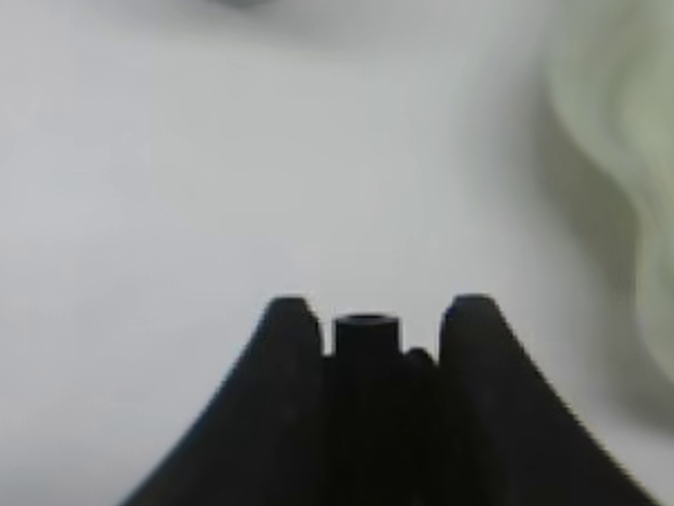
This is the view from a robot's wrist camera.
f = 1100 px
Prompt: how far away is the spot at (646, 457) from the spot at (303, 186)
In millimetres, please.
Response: 121

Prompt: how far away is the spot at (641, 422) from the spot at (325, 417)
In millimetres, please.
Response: 214

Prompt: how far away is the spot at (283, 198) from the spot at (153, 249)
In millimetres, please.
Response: 37

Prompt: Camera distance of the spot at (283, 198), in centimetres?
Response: 29.7

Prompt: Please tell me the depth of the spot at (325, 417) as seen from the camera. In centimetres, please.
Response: 11.4

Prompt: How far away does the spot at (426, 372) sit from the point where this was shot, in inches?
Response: 4.7

